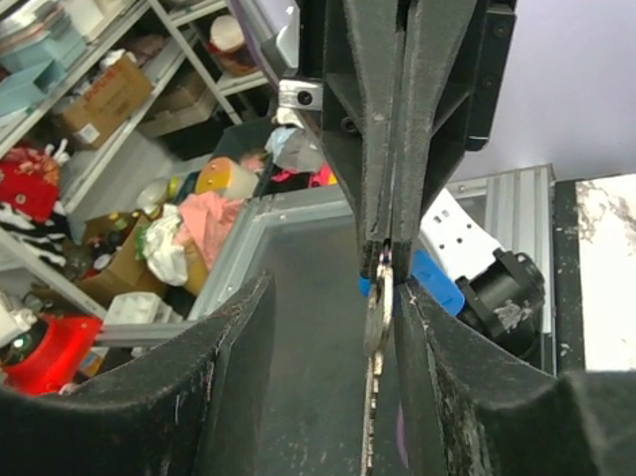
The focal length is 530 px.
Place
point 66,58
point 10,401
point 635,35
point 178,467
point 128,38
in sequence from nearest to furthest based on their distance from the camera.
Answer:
point 10,401
point 178,467
point 635,35
point 66,58
point 128,38

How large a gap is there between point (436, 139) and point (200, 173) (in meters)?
2.357

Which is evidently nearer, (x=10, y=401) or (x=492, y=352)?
(x=10, y=401)

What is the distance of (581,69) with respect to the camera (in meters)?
0.631

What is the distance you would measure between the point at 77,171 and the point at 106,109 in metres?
0.289

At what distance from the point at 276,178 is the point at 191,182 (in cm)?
48.6

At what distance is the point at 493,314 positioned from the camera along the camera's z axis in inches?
19.89

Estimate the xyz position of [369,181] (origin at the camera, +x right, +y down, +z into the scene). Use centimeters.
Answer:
(1.3, -1.4, 13.3)

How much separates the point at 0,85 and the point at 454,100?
2.241m

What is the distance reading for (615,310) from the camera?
0.577m

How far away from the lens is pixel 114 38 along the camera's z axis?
7.308 ft

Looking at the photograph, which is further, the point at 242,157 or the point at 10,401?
the point at 242,157

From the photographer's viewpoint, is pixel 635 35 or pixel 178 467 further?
pixel 635 35

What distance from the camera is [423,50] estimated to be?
13.3cm

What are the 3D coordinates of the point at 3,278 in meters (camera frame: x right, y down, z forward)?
(-1.186, 0.150, 2.086)

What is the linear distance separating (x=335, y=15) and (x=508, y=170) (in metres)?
0.696

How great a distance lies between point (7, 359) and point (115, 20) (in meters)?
1.817

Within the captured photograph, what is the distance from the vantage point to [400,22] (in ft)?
0.455

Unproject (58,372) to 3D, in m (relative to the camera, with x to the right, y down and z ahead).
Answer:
(-0.430, 0.224, 0.921)

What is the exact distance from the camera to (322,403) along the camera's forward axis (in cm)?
68.8

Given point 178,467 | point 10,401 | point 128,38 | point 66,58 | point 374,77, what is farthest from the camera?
point 128,38

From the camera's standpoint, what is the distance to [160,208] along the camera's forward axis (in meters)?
2.316

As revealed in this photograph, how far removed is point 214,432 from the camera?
0.086 metres
